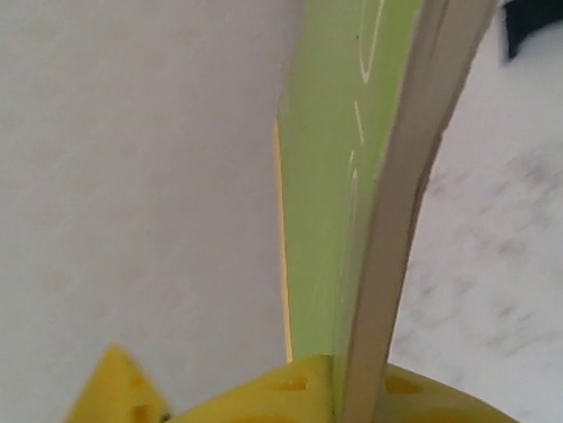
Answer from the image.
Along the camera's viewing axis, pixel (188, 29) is 25.0 inches out.
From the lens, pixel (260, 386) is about 3.2 inches away.
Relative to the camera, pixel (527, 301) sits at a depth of 12.9 inches.
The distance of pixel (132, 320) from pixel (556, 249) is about 18.2 inches.
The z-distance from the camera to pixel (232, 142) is 25.4 inches.
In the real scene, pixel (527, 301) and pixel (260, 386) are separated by 11.5 inches, point to point.
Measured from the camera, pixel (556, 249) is 11.8 inches away.
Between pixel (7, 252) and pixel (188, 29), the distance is 12.1 inches.
